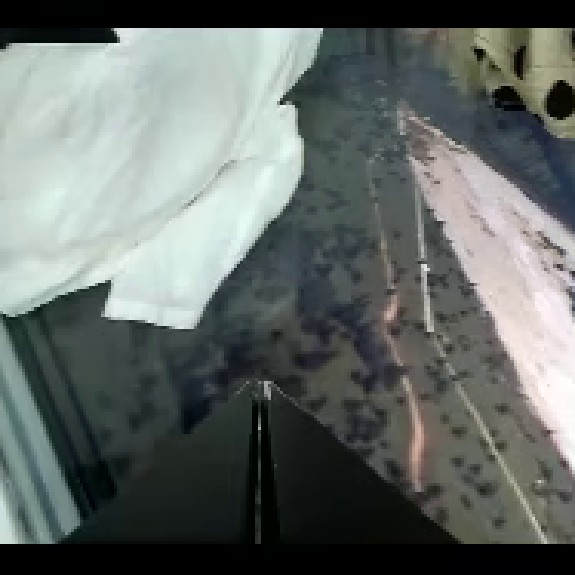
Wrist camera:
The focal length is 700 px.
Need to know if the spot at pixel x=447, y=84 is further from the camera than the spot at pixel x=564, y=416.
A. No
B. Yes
B
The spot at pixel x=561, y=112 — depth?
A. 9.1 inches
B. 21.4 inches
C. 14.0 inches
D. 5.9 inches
B
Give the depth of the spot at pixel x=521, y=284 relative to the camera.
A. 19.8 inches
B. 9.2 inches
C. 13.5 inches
A
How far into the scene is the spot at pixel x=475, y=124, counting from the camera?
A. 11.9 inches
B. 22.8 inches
B
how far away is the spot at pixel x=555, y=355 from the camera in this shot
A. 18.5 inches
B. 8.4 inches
A
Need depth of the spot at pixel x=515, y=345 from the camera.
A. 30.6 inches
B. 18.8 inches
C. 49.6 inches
B
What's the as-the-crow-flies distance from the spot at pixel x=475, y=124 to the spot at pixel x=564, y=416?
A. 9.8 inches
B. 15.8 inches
A
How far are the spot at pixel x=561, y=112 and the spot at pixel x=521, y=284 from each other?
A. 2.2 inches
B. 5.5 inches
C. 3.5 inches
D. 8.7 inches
B
